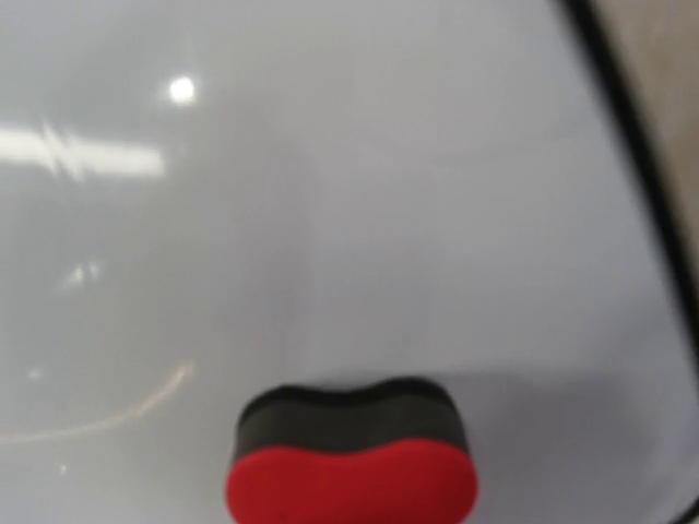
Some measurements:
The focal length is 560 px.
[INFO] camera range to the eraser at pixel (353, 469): 76 mm.
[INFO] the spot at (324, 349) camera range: 93 mm.
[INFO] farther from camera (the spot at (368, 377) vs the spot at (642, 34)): The spot at (642, 34).
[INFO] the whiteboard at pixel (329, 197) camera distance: 85 mm.
